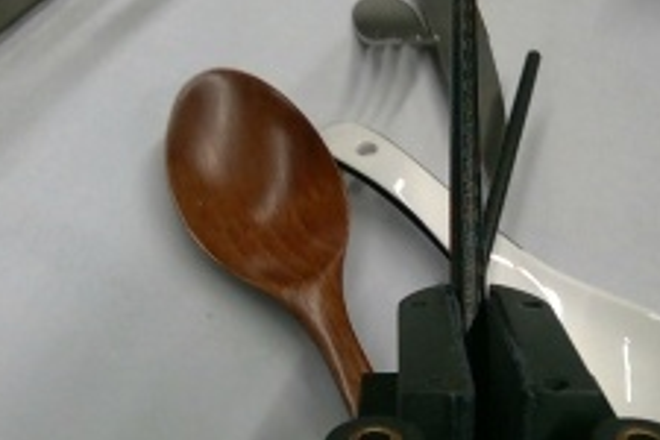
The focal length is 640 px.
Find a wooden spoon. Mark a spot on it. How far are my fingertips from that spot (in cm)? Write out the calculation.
Where the fingertips would meet: pixel (467, 341), depth ≈ 11.4 cm
Wooden spoon: pixel (250, 165), depth ≈ 16.3 cm
Ahead = object depth − fingertip depth = 16.3 − 11.4 = 4.9 cm
Right of the fingertips ≈ -5.1 cm
Down from the fingertips ≈ -4.2 cm
Straight-line distance = √(ahead² + right² + down²) = √(4.9² + (-5.1)² + (-4.2)²) = 8.2 cm
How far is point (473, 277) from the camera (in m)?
0.102
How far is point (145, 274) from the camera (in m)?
0.159
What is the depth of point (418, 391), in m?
0.077
